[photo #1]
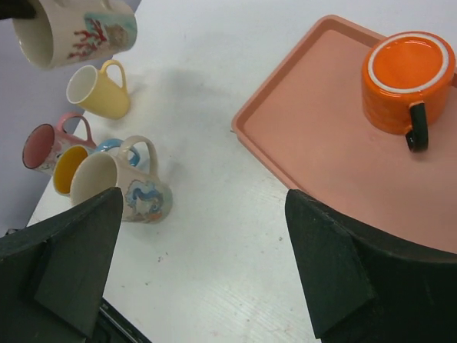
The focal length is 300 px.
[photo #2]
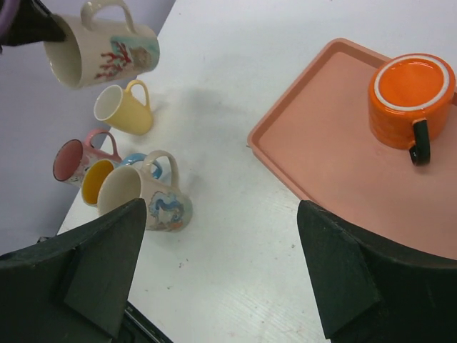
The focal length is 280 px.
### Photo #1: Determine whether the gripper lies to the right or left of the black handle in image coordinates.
Left.

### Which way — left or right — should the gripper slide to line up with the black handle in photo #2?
Right.

